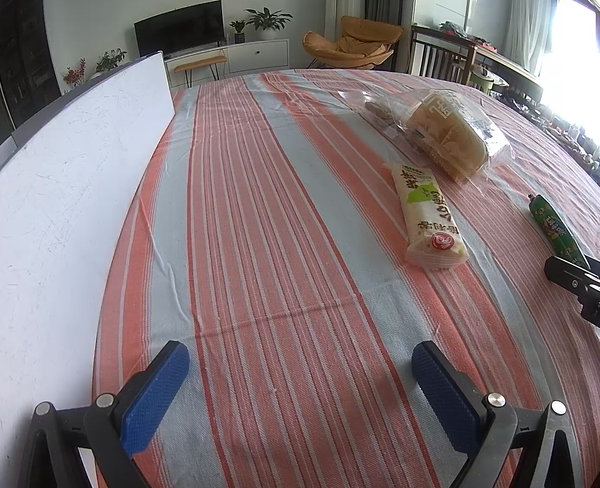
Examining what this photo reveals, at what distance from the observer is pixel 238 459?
7.7 cm

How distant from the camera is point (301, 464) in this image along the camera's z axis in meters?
0.077

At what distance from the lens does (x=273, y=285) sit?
13.3 centimetres

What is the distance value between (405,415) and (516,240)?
166mm

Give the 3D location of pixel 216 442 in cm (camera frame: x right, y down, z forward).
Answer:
(-3.5, 8.1, 8.1)

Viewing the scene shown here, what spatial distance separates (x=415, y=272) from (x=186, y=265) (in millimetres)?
131

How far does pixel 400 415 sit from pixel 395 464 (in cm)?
2.3

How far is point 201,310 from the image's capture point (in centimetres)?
12.3

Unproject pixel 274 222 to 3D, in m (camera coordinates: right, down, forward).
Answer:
(-0.016, -0.013, 0.163)

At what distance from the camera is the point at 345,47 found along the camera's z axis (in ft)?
5.719

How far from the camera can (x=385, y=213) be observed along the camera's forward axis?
6.68 inches

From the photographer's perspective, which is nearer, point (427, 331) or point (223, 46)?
point (427, 331)

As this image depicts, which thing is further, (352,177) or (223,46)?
(223,46)

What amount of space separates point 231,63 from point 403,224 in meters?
2.697

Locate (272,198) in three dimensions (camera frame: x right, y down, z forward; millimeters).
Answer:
(-18, -31, 178)

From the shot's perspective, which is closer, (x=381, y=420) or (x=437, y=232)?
(x=381, y=420)

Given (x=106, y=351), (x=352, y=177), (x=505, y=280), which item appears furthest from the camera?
(x=352, y=177)

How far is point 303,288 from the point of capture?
132mm

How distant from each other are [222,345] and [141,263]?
0.260 feet

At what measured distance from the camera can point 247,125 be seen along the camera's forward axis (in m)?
0.262

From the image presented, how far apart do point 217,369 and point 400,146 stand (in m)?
0.245

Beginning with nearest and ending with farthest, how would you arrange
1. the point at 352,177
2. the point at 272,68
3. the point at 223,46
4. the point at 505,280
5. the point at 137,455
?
1. the point at 137,455
2. the point at 505,280
3. the point at 352,177
4. the point at 223,46
5. the point at 272,68

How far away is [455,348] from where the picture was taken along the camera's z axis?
0.108m
